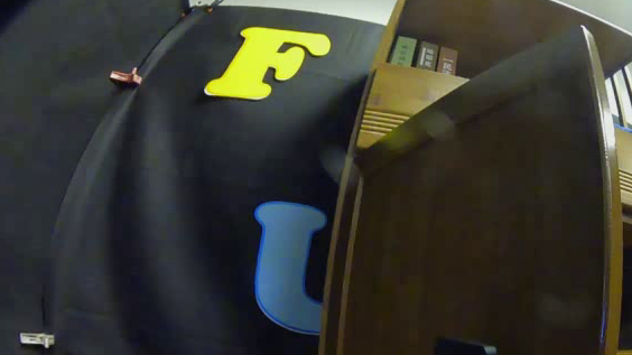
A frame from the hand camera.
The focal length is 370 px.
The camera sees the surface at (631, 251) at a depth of 46.5 centimeters.
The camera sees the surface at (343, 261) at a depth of 35.1 centimeters.
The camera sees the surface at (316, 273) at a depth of 73.5 centimeters.
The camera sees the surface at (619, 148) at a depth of 38.2 centimeters.
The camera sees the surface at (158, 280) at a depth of 71.1 centimeters.
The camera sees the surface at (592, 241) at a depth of 10.4 centimeters.
